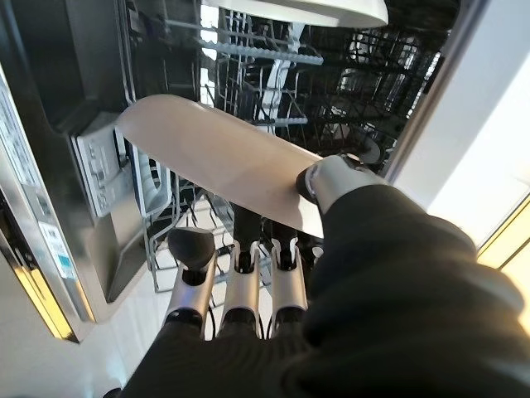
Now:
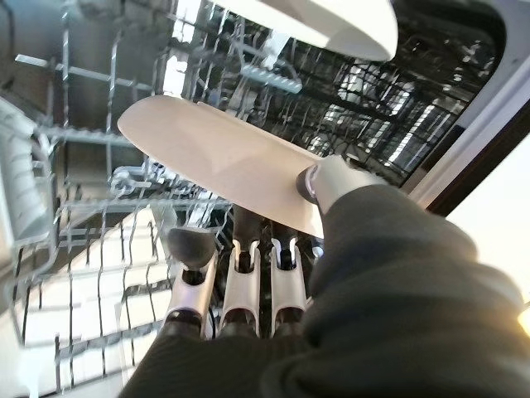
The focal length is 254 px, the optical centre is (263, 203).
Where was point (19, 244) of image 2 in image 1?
[147, 215]
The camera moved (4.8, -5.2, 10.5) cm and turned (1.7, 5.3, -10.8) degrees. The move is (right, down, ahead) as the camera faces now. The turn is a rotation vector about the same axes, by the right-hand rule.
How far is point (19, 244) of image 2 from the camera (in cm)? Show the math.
In image 1: (147, 215)
Lens distortion: small
With the camera's turn undone = (147, 215) rotated by (-1.7, -5.3, 10.8) degrees = (116, 198)
Shift in x = 116 - 19 = 97 px
Pixels from centre = 116 - 263 = -147 px
Depth = (focal length · move right - pixels from centre · move ahead) / shift = (254 · 4.8 - (-147) · 10.5) / 97 = (1219.2 - (-1543.5)) / 97 = 2762.7 / 97 = 28.5 cm
